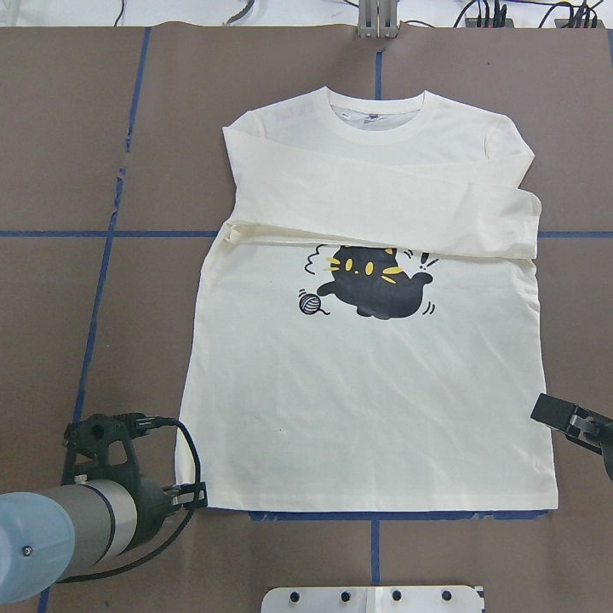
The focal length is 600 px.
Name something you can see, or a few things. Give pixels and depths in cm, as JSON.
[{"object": "aluminium frame post", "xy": [377, 19], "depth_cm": 99.1}]
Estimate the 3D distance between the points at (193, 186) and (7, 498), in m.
0.585
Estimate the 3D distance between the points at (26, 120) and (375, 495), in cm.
82.0
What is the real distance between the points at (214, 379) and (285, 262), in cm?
19.6
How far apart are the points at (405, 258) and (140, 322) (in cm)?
39.0
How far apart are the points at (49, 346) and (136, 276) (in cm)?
14.9
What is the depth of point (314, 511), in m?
0.759
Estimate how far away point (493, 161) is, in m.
0.935
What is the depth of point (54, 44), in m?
1.026
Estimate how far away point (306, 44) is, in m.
1.027
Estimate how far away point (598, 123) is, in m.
0.978
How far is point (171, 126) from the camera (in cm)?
96.3
